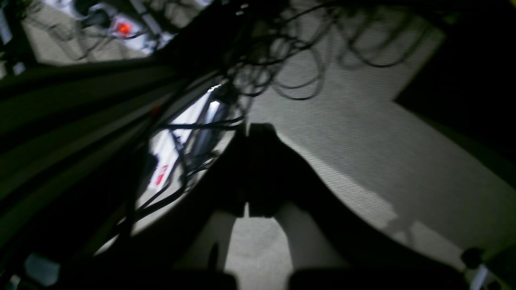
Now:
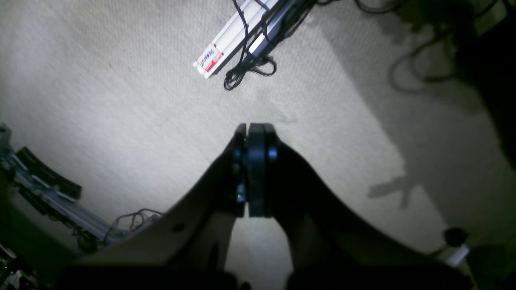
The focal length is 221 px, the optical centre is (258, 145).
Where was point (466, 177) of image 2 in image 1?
[460, 201]
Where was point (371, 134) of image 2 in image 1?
[346, 190]
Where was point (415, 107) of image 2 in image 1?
[378, 155]
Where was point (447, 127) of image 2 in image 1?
[419, 164]
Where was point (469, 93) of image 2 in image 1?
[426, 129]
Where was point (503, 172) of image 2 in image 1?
[496, 187]
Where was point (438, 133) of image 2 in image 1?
[412, 171]
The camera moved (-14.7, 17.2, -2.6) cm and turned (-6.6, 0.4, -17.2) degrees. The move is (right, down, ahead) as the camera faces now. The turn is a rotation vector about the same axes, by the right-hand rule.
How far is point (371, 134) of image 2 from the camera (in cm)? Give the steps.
In image 1: (346, 190)
Lens distortion: small
Without the rotation = (346, 190) rotated by (6.6, -0.4, 17.2) degrees = (329, 187)
Parallax in y = 187 - 134 = 53 px
Pixels from centre = 187 - 145 = 42 px
Depth = (focal length * move down - pixels from centre * move ahead) / parallax = (221 * 17.2 - 42 * (-2.6)) / 53 = (3801.2 - (-109.2)) / 53 = 3910.4 / 53 = 73.8 cm
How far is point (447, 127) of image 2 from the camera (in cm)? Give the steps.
In image 1: (419, 164)
Lens distortion: small
Without the rotation = (419, 164) rotated by (6.6, -0.4, 17.2) degrees = (405, 184)
Parallax in y = 184 - 127 = 57 px
Pixels from centre = 184 - 145 = 39 px
Depth = (focal length * move down - pixels from centre * move ahead) / parallax = (221 * 17.2 - 39 * (-2.6)) / 57 = (3801.2 - (-101.4)) / 57 = 3902.6 / 57 = 68.5 cm
